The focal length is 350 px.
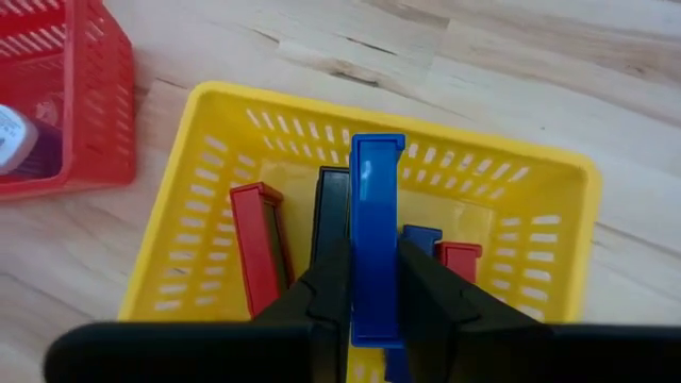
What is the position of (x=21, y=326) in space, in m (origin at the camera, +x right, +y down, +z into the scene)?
(-0.179, 0.074, 0.191)

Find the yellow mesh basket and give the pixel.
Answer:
[213,138]

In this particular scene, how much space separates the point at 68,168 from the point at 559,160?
0.616 feet

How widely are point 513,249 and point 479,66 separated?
10.1 centimetres

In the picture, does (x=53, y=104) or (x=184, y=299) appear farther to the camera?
(x=53, y=104)

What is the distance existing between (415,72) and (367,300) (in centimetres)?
14.1

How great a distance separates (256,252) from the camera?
0.480 ft

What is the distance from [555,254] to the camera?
123mm

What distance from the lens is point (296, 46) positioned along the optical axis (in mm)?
201

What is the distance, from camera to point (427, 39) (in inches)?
7.60

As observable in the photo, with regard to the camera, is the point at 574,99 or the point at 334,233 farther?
the point at 574,99

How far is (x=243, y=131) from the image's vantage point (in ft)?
0.53

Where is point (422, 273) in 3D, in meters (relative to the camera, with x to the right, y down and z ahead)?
(0.019, 0.018, 0.079)

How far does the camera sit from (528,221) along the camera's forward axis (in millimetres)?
146

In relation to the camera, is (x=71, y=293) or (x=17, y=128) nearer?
(x=17, y=128)

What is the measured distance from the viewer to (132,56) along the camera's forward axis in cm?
20.7

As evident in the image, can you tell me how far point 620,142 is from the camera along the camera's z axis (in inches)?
6.84

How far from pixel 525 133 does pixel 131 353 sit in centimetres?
19.2
